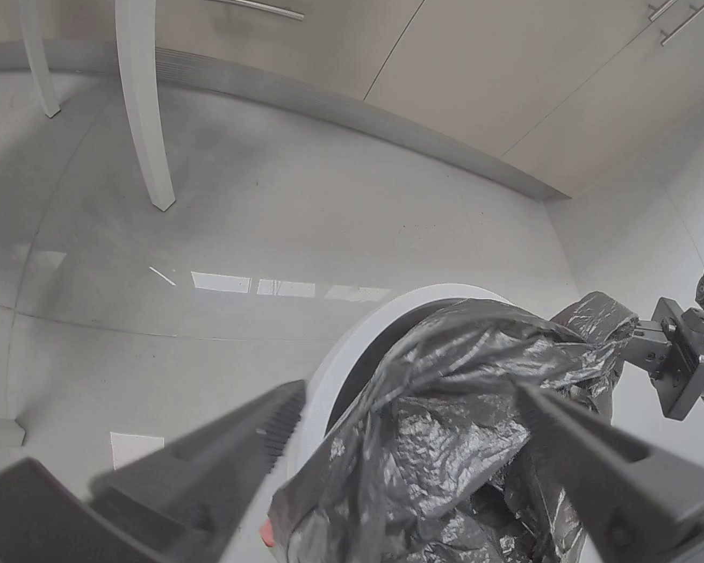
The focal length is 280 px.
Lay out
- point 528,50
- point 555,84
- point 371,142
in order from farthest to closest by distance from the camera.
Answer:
point 371,142, point 555,84, point 528,50

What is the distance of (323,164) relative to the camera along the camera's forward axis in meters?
0.511

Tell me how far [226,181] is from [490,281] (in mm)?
558

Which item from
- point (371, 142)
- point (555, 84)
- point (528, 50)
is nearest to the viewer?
point (528, 50)

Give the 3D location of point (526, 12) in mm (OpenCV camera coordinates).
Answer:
(257, -422, 253)

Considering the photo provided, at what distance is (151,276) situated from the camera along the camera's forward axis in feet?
1.095

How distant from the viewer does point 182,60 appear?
0.391m

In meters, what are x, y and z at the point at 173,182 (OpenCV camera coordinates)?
(-0.281, -0.143, 0.385)

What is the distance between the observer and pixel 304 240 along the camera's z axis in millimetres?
439

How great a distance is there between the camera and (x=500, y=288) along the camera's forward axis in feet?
1.904

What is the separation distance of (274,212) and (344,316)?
197 mm

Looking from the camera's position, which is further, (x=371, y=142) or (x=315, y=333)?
(x=371, y=142)

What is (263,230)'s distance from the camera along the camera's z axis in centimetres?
41.9

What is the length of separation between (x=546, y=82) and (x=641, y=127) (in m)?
0.386

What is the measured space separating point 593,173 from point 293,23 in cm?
89.2

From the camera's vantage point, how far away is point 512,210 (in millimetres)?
733

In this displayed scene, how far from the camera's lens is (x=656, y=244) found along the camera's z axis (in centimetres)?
48.1

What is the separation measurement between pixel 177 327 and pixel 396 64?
51.1 centimetres

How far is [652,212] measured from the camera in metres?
0.483

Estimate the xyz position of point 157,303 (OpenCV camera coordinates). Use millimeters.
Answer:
(-249, 33, 327)

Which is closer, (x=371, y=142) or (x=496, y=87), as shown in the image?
(x=496, y=87)

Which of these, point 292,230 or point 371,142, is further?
point 371,142

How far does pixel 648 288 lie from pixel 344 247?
0.838 meters
